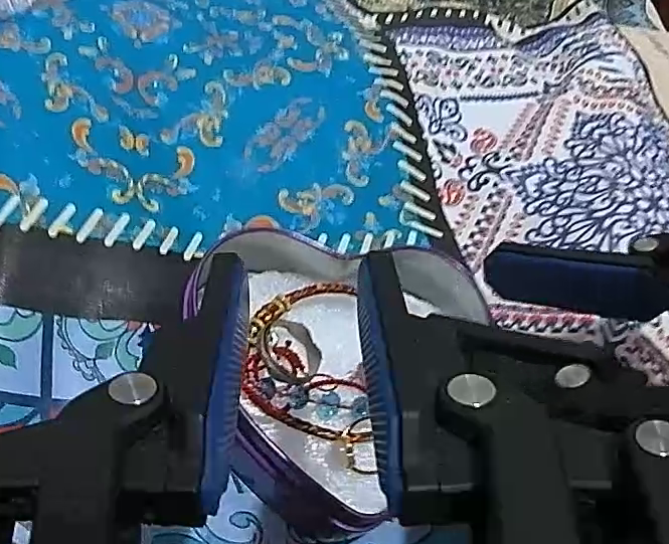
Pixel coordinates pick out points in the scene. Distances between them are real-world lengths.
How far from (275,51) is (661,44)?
33.5 cm

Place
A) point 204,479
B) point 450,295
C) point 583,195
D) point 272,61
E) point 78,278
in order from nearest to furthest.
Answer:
1. point 204,479
2. point 78,278
3. point 450,295
4. point 583,195
5. point 272,61

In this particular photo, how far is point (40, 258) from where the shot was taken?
0.192 m

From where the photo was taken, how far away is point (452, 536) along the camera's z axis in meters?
0.193

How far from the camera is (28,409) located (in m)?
0.172

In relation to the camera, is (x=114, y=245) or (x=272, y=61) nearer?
(x=114, y=245)

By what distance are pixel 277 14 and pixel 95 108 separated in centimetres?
14.5

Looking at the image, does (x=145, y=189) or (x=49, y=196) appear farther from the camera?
(x=145, y=189)

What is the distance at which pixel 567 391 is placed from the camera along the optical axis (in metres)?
0.115

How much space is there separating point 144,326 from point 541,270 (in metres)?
0.127

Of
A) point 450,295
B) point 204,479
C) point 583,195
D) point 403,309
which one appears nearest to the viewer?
point 204,479

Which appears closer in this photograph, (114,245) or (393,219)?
(114,245)

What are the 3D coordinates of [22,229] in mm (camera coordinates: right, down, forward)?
(-106, -10, 193)

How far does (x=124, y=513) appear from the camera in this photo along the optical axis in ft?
0.223

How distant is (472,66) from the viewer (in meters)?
0.326

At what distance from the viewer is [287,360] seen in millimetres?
191

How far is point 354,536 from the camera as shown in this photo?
7.34 inches

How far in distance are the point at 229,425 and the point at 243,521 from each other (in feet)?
0.347

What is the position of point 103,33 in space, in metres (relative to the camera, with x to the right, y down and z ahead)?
(-0.106, -0.105, 0.252)

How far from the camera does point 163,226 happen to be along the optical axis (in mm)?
224

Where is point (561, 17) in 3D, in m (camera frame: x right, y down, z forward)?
(0.164, -0.172, 0.390)

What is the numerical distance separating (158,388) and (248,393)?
0.095 metres

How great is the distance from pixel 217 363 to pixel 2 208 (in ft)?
0.466
